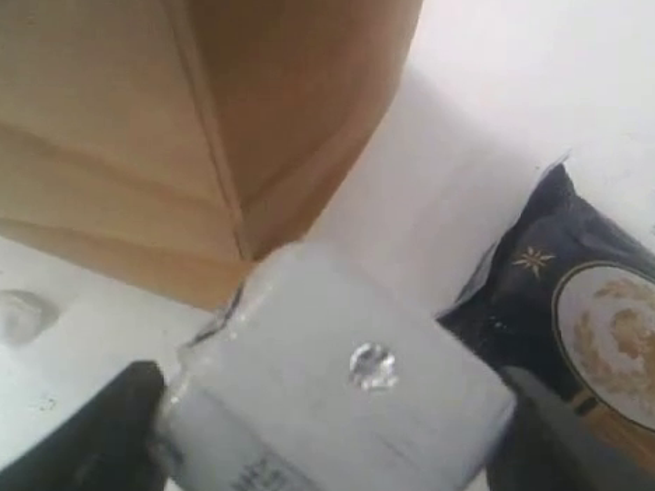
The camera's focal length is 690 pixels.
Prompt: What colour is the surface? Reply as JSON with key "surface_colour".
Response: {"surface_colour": "white"}

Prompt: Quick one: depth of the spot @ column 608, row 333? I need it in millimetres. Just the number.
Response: 257

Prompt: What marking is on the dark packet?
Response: A round emblem and a gold star

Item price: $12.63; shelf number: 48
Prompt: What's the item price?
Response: $12.63

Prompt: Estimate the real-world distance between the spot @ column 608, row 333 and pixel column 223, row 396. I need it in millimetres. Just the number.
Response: 196

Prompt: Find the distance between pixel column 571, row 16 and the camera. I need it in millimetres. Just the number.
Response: 328

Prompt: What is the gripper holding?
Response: A whitish, plastic-wrapped package

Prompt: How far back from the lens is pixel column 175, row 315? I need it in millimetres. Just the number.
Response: 284

